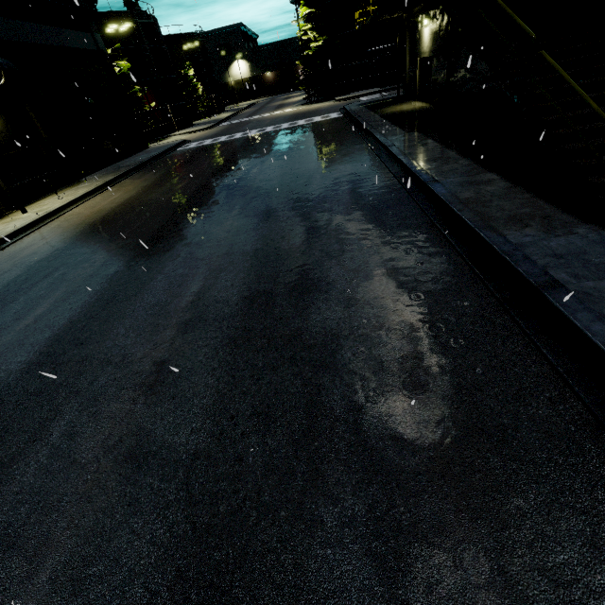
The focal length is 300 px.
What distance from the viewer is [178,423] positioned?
12.4 feet

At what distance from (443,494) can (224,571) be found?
6.54 ft

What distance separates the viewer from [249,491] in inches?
119

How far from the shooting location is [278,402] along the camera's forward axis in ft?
12.4

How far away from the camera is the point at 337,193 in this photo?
31.6 ft

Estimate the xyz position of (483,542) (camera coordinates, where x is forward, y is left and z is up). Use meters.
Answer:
(2.39, -1.43, -1.89)

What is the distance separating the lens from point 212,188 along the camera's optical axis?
13.1 metres

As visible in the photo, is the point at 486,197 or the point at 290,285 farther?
the point at 486,197

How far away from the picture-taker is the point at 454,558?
2348 millimetres

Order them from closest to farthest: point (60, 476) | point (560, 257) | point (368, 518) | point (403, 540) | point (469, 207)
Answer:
point (403, 540) < point (368, 518) < point (60, 476) < point (560, 257) < point (469, 207)

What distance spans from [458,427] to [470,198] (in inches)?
225

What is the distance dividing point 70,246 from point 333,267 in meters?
9.56

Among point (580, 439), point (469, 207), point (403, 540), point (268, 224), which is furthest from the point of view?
point (268, 224)

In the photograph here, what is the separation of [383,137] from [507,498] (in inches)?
568

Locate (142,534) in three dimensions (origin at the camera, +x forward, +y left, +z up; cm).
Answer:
(288, 152, -221)

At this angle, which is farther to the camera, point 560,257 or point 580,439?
point 560,257

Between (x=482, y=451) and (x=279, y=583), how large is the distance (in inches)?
84.3

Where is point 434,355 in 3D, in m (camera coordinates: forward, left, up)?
(3.91, -1.70, -0.69)

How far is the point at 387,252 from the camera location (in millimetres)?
6164

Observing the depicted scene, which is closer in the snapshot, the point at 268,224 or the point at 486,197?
the point at 486,197

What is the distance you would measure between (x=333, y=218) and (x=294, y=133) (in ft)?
54.1

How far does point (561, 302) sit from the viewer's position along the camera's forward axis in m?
3.86

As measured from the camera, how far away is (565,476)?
104 inches
